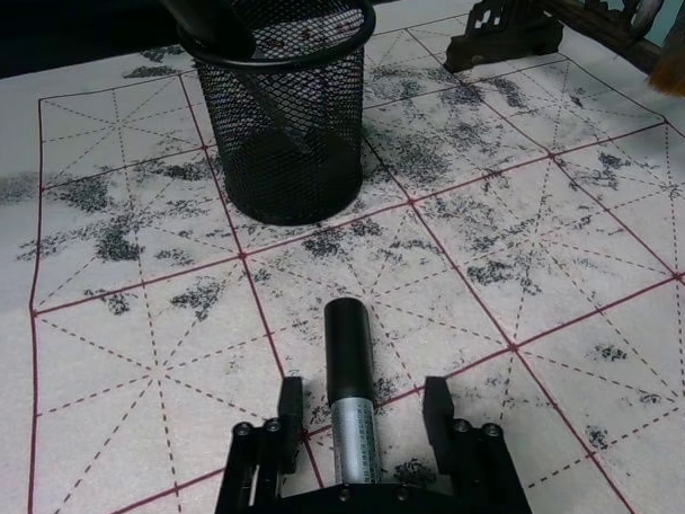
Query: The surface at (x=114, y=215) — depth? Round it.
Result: 25 centimetres
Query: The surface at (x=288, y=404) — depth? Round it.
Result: 15 centimetres
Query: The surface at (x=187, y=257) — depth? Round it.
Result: 23 centimetres
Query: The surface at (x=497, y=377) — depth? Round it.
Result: 19 centimetres
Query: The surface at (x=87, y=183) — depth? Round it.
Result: 27 centimetres
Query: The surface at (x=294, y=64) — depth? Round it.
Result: 17 centimetres
